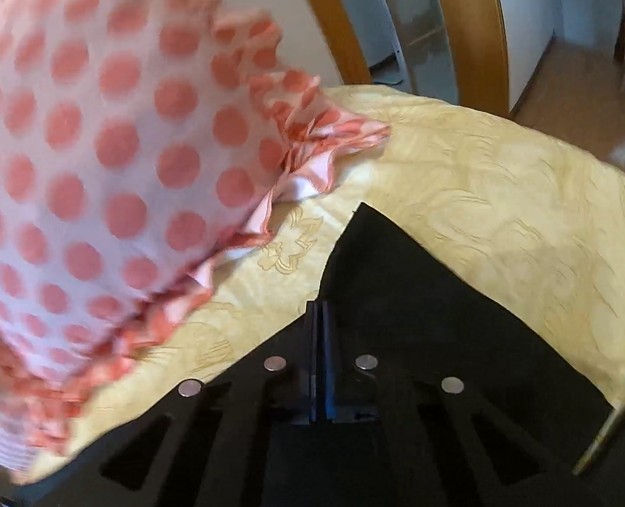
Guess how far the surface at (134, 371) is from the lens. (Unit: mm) Approximately 162 millimetres.
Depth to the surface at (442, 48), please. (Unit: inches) Roughly 34.9 inches.
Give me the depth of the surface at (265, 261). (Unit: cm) I'd estimate 16.7 centimetres.
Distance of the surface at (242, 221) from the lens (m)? 0.174 metres.
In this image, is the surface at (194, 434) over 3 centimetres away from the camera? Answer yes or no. yes
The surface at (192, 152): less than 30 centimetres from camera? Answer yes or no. yes
